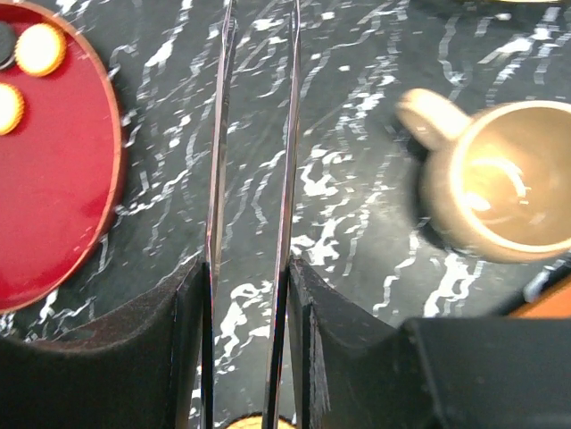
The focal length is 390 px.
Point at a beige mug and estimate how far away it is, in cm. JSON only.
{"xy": [542, 179], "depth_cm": 25.1}
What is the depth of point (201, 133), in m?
0.348
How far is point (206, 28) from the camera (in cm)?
35.0
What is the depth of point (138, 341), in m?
0.069
